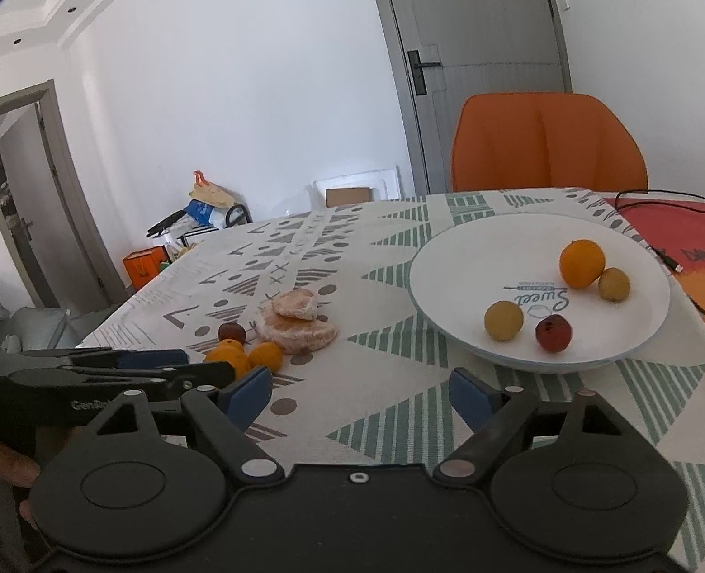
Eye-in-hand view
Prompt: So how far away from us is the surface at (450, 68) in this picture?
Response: 1308 mm from the camera.

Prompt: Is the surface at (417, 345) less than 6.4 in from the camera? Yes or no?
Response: no

